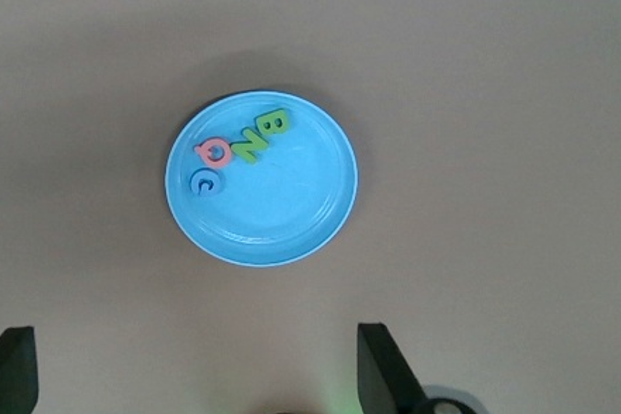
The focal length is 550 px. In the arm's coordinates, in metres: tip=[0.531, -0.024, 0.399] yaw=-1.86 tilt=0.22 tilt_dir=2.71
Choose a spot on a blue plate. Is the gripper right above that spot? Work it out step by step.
Blue plate: at (262, 168)
Spot straight below the gripper: (229, 64)
Offset right in the picture ≈ 0.034 m
Offset up in the picture ≈ -0.111 m
Picture right, in the arm's axes = (cos(yaw), sin(yaw)) = (cos(-1.86), sin(-1.86)) = (-0.285, -0.958)
Picture up, in the arm's axes = (-sin(yaw), cos(yaw)) = (0.958, -0.285)
Move = offset right · picture right + offset up · picture up = 0.034 · (-0.285, -0.958) + (-0.111) · (0.958, -0.285) = (-0.116, -0.001) m
New position = tip + move = (0.531, -0.024) + (-0.116, -0.001) = (0.415, -0.025) m
Distance to move = √((-0.116)² + (-0.001)²) = 0.116 m
Lined up (within 0.02 m)? 0.116 ≥ 0.02, so no
